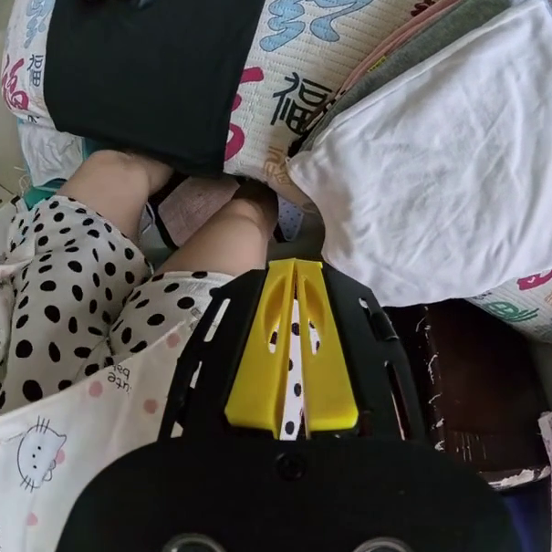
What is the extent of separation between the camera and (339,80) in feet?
1.110

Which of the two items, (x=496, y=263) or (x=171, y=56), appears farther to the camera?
(x=171, y=56)

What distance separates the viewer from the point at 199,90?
0.380 meters

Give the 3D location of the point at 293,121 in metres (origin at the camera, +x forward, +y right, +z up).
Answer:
(0.404, 0.027, 0.270)

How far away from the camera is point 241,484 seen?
4.3 centimetres

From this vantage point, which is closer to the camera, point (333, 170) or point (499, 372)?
point (333, 170)

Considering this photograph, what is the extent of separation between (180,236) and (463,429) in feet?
4.672

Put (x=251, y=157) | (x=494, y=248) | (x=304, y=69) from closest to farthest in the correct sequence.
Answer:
(x=494, y=248) → (x=304, y=69) → (x=251, y=157)

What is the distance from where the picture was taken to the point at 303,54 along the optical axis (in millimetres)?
323

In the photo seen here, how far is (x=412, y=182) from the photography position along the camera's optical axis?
0.273 meters

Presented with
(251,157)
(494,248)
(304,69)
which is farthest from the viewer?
(251,157)

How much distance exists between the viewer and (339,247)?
0.381 m

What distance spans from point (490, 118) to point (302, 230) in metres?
0.960

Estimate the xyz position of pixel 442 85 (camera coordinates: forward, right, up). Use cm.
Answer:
(19.6, 17.8, 20.9)

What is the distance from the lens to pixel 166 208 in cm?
127.9

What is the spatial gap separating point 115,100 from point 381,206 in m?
0.564

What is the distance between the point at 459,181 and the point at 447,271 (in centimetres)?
13.1

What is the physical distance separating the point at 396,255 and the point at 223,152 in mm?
367

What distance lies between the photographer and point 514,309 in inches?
21.02

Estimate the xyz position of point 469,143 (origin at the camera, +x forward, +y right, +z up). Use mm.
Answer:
(216, 216, 150)

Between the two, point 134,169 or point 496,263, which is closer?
point 496,263

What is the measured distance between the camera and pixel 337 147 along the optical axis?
0.294 metres

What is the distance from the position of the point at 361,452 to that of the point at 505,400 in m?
0.847
